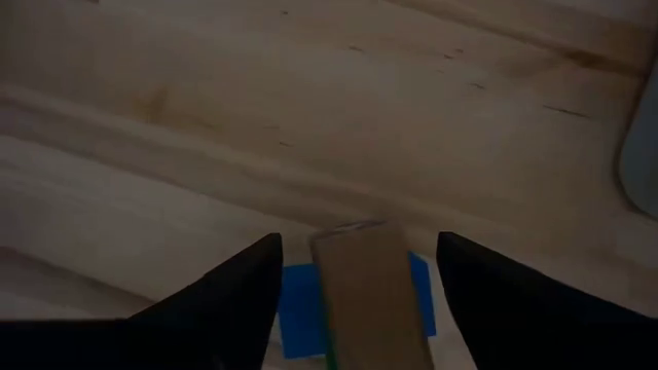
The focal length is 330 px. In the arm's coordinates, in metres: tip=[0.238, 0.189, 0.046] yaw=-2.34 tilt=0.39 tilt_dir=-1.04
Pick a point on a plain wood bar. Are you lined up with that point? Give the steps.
Plain wood bar: pixel (365, 288)
Spot straight below the gripper: (362, 246)
Gap right in the picture ≈ -0.003 m
Gap up in the picture ≈ -0.008 m
Picture right, in the arm's axes = (cos(yaw), sin(yaw)) = (cos(-2.34), sin(-2.34)) = (-0.696, -0.718)
Picture up, in the arm's axes = (-sin(yaw), cos(yaw)) = (0.718, -0.696)
Move = gap right · picture right + gap up · picture up = -0.003 · (-0.696, -0.718) + (-0.008) · (0.718, -0.696) = (-0.004, 0.008) m
Target = tip + move = (0.238, 0.189) + (-0.004, 0.008) = (0.234, 0.197) m
Length of the move = √((-0.004)² + 0.008²) = 0.009 m
Lined up (within 0.02 m)? 0.009 < 0.02, so yes
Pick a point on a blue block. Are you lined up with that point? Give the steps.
Blue block: pixel (293, 309)
Spot straight below the gripper: (362, 246)
Gap right in the picture ≈ -0.022 m
Gap up in the picture ≈ -0.029 m
Picture right, in the arm's axes = (cos(yaw), sin(yaw)) = (cos(-2.34), sin(-2.34)) = (-0.696, -0.718)
Picture up, in the arm's axes = (-sin(yaw), cos(yaw)) = (0.718, -0.696)
Move = gap right · picture right + gap up · picture up = -0.022 · (-0.696, -0.718) + (-0.029) · (0.718, -0.696) = (-0.006, 0.036) m
Target = tip + move = (0.238, 0.189) + (-0.006, 0.036) = (0.232, 0.225) m
Length of the move = √((-0.006)² + 0.036²) = 0.036 m
Lined up (within 0.02 m)? 0.036 ≥ 0.02, so no
